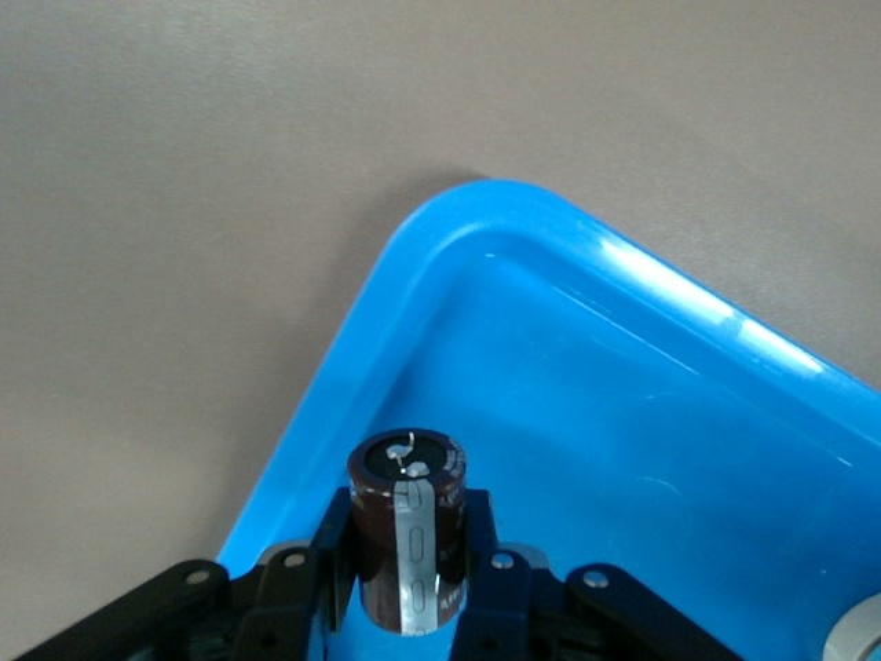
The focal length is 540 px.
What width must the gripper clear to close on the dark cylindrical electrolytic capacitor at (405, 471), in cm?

Approximately 2.6 centimeters.

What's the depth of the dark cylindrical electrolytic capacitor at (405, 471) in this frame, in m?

0.132 meters.

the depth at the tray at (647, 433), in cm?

About 19.3 centimeters from the camera.

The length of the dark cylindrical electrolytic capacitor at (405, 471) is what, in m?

Around 0.051 meters, longest side.

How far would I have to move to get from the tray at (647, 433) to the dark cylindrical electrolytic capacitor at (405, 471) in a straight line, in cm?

~10.4 centimeters

